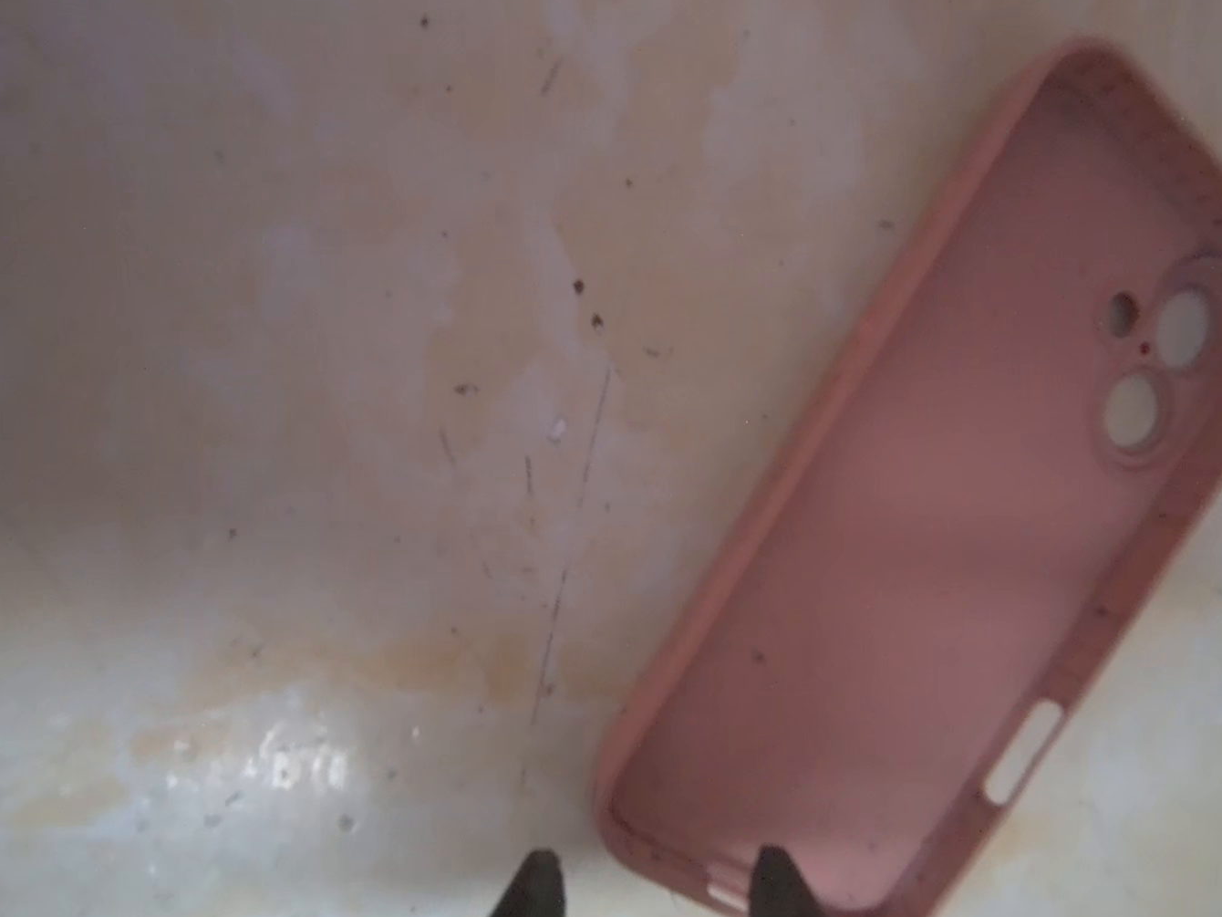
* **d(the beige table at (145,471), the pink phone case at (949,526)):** 13 centimeters
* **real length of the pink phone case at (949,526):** 16 centimeters
